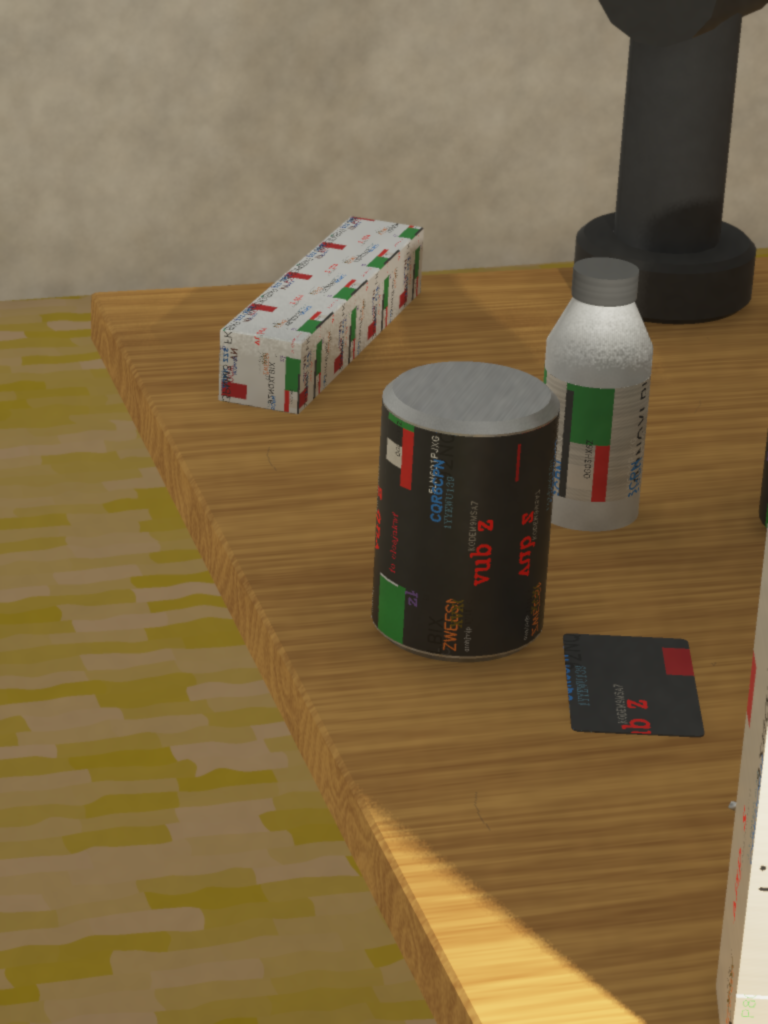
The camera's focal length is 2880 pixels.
> Quick check: width of the can in meters?
Approx. 0.07 m
> Can you estimate how long the can is in meters?
Approx. 0.13 m
> Tell me: the can or the box at (320,315), which is nearer the camera?
The can
> what is distance between the box at (320,315) and the bottle at (599,397)
(Unit: meters)
Approx. 0.21 m
